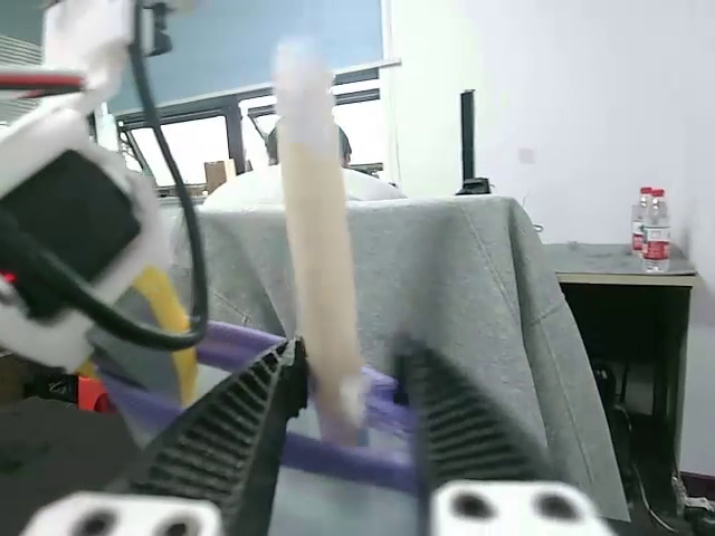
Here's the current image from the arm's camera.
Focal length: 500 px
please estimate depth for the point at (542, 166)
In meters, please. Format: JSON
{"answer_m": 1.823}
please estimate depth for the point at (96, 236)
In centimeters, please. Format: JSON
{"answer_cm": 12.3}
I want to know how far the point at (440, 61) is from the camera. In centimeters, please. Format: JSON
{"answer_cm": 195.5}
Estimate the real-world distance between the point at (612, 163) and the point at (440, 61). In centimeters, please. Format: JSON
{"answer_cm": 74.7}
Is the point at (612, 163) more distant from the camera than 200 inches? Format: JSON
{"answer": false}
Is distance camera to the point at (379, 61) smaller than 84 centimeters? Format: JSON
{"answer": false}
